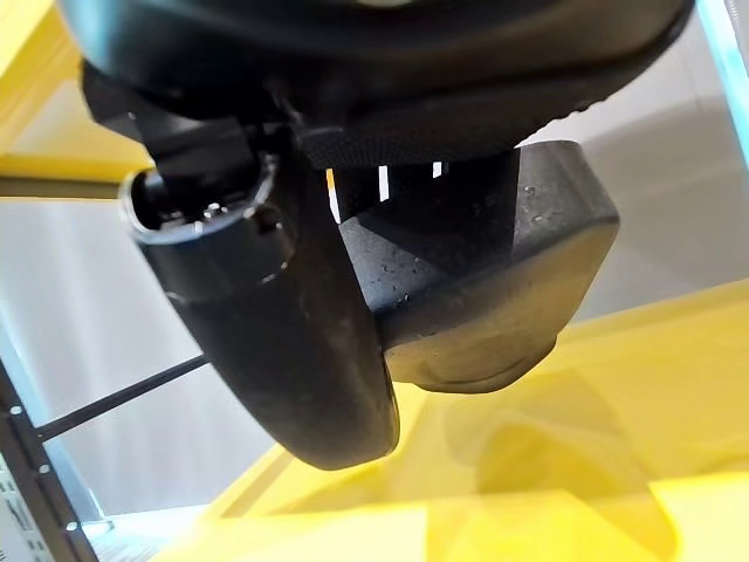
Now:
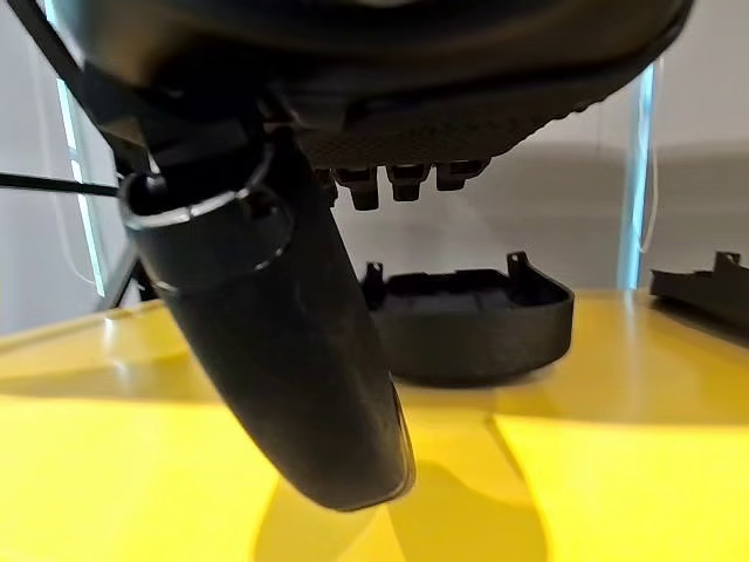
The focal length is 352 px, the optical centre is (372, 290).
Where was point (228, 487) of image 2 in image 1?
out of view
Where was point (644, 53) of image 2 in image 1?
on the gripper
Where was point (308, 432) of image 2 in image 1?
on the gripper
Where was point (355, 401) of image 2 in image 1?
on the gripper
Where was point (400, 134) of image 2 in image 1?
on the gripper
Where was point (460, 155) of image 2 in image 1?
on the gripper
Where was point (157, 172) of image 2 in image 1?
on the gripper
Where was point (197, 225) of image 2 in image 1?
on the gripper
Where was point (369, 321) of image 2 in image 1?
on the gripper
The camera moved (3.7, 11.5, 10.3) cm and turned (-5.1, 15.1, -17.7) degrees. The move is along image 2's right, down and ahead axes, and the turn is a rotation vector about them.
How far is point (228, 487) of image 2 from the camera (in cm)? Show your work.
Match in image 1: out of view, so can't triangulate
Depth ≈ 12.7 cm
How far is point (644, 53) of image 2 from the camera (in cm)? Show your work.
Match in image 1: it moves with the camera, so can't triangulate
Depth ≈ 4.7 cm
